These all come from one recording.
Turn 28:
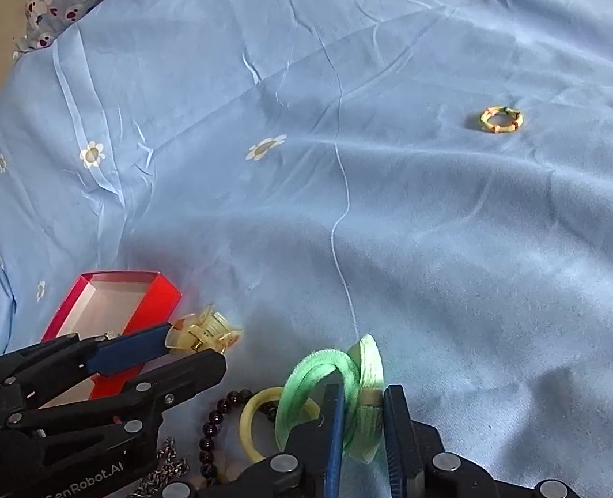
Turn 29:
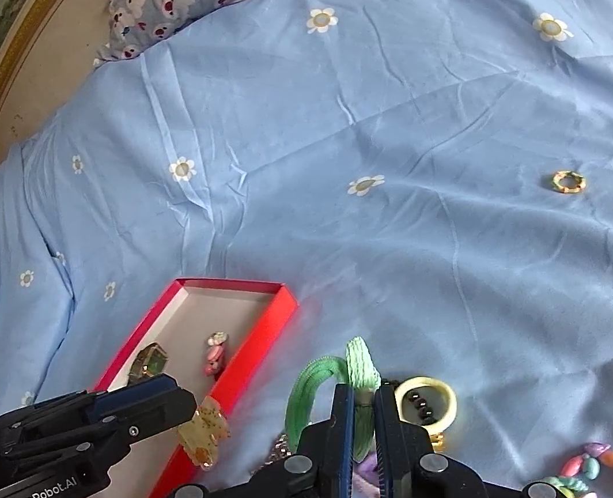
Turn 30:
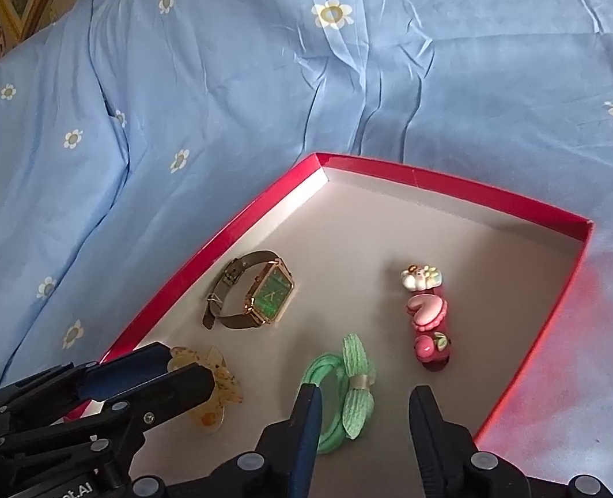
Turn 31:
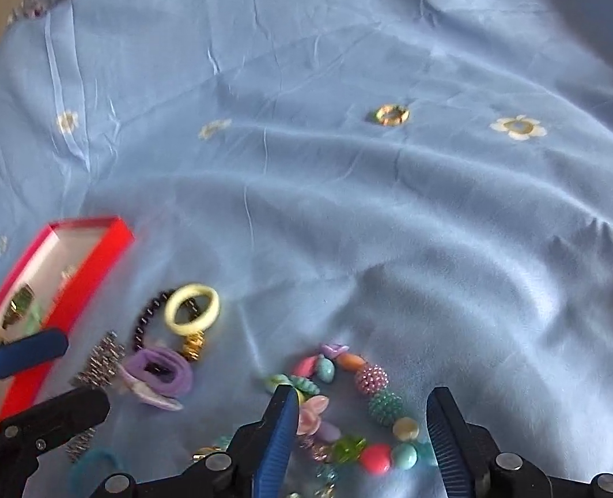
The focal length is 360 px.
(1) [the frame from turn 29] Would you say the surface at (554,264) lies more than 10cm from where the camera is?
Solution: Yep.
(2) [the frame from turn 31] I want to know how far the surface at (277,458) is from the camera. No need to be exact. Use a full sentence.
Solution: Measured from the camera, the surface at (277,458) is 8cm away.
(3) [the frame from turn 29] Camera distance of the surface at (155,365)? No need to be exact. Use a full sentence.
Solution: As far as I can tell, the surface at (155,365) is 35cm from the camera.
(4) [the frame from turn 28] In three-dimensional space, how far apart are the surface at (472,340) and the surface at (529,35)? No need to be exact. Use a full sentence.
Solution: The straight-line distance between the surface at (472,340) and the surface at (529,35) is 31cm.
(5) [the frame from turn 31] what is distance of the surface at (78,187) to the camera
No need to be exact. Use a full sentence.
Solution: Relative to the camera, the surface at (78,187) sits at a depth of 51cm.
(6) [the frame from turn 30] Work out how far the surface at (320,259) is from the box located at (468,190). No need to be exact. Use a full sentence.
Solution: The distance of the surface at (320,259) from the box located at (468,190) is about 10cm.
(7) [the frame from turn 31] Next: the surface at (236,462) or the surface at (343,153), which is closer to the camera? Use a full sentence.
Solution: Looking at the surface at (236,462) and the surface at (343,153), the camera sits closer to the surface at (236,462).
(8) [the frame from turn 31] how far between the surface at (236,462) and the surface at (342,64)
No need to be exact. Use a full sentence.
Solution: The surface at (236,462) and the surface at (342,64) sit about 42cm from each other.
